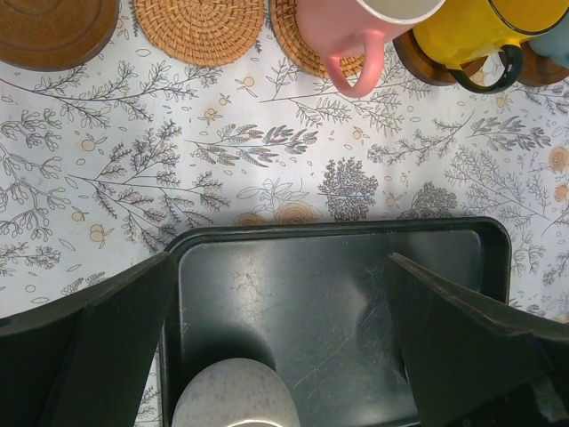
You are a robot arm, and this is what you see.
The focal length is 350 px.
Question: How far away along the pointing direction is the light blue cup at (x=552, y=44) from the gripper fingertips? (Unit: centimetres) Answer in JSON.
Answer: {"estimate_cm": 25.3}

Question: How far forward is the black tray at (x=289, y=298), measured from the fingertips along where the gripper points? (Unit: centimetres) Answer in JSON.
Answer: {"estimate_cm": 6.4}

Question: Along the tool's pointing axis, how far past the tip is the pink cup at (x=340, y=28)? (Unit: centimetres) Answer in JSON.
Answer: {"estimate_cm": 15.8}

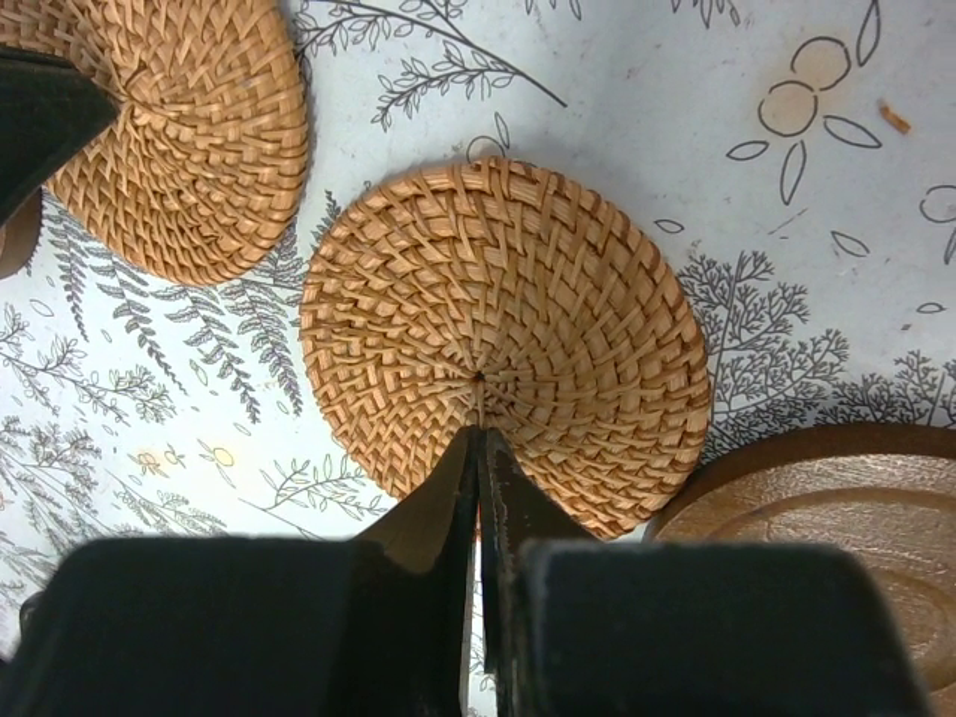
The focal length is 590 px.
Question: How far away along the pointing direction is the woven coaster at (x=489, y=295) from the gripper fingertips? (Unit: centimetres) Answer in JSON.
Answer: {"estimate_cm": 1.6}

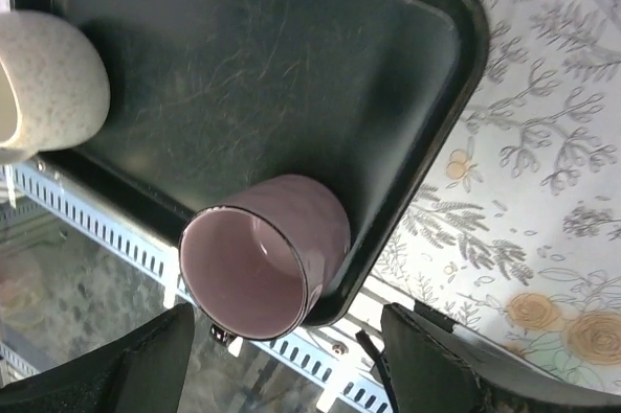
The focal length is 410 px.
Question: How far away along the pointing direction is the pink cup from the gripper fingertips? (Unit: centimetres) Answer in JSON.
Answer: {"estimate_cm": 12.4}

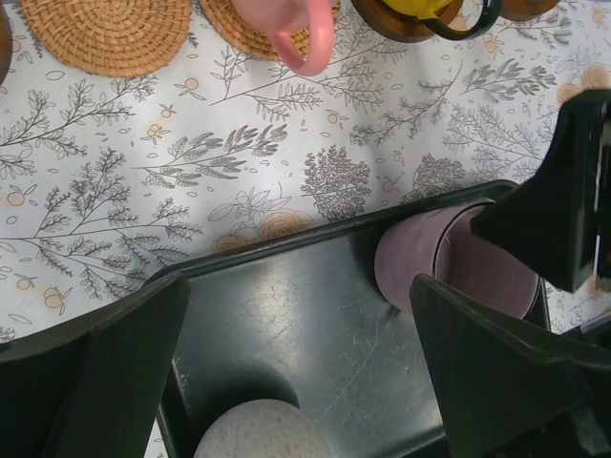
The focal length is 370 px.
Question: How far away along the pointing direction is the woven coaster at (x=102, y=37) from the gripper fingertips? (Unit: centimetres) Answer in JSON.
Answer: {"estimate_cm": 16.5}

